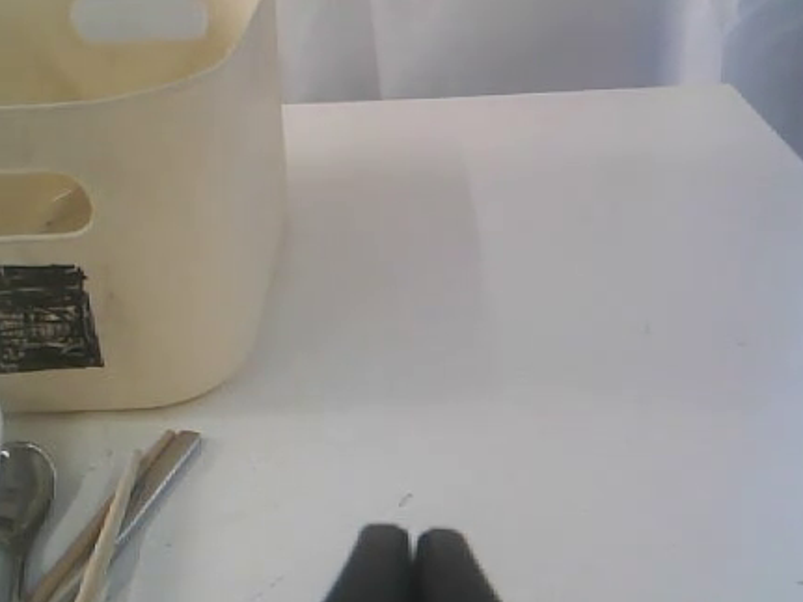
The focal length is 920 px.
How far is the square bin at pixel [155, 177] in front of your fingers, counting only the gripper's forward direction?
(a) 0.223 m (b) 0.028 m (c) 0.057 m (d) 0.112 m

a

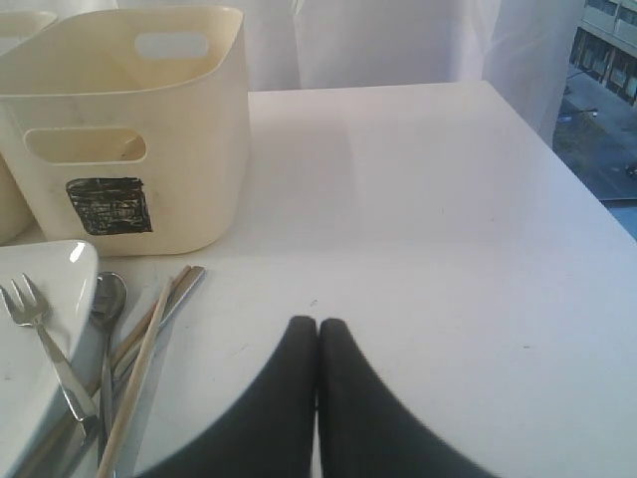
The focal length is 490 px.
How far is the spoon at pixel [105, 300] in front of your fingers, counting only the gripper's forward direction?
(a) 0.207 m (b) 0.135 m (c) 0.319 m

a

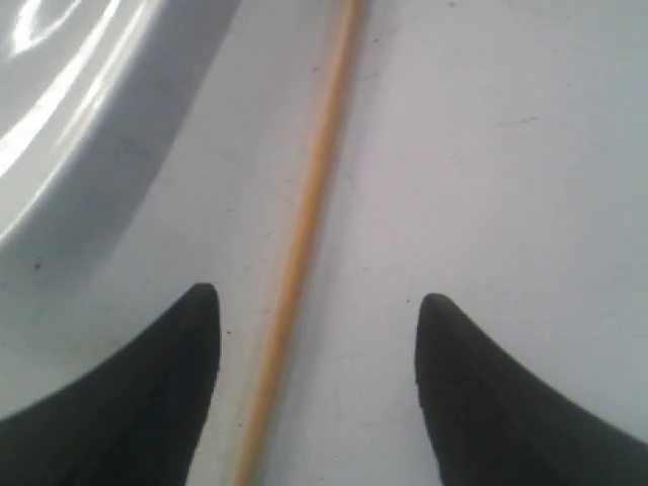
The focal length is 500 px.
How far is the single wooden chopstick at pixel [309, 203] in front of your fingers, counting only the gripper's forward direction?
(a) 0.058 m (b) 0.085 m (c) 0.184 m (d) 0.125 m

a

